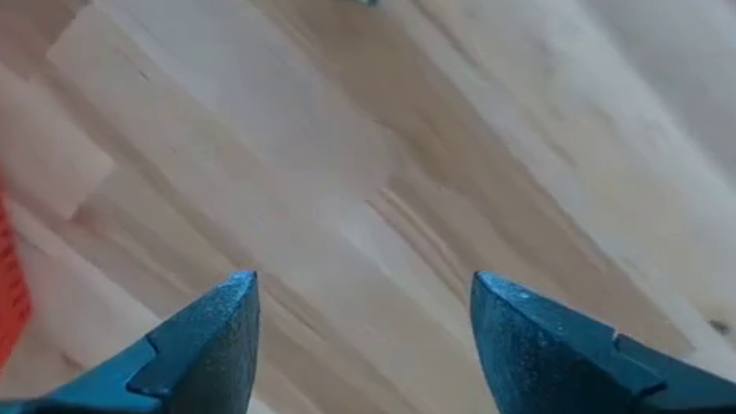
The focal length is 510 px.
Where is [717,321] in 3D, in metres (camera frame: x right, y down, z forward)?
(0.169, 0.056, 0.263)

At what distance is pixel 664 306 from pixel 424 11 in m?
0.180

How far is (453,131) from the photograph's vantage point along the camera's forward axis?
224 mm

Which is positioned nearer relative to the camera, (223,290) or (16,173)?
(223,290)

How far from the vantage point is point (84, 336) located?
0.753ft

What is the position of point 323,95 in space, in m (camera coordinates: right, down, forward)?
(-0.019, -0.047, 0.214)

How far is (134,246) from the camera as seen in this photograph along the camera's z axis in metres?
0.222

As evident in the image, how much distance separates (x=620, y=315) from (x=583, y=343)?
0.204 metres

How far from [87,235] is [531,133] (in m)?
0.200

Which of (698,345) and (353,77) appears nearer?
(353,77)

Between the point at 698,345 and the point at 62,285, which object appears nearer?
the point at 62,285

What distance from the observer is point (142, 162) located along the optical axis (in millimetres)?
212

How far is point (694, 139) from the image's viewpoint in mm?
237

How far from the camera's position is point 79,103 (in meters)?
0.203

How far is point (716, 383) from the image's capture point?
0.066 m

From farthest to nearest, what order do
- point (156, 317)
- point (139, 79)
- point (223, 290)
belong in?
point (156, 317) → point (139, 79) → point (223, 290)

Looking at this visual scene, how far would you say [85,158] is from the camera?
0.686 feet

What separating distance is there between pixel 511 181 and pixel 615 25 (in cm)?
7.6

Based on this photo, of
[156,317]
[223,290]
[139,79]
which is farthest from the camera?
[156,317]

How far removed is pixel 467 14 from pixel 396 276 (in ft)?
0.382

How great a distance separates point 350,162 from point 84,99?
0.115m

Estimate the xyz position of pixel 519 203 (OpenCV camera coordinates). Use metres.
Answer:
(0.067, -0.001, 0.236)

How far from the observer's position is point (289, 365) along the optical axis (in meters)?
0.245
